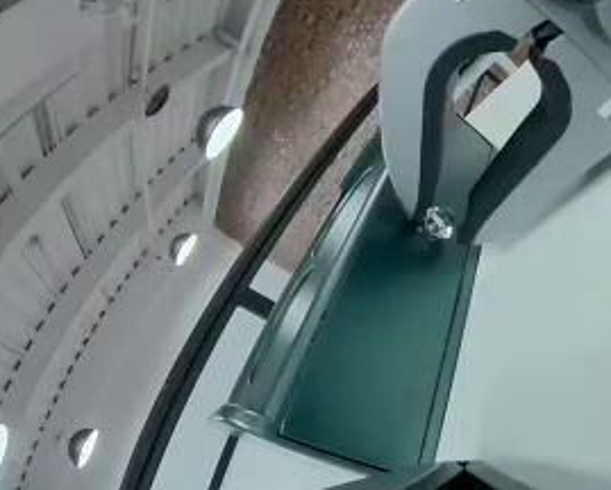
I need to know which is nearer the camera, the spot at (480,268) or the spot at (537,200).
spot at (537,200)
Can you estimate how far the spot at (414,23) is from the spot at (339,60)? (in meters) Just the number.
4.0
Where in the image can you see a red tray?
red tray not visible
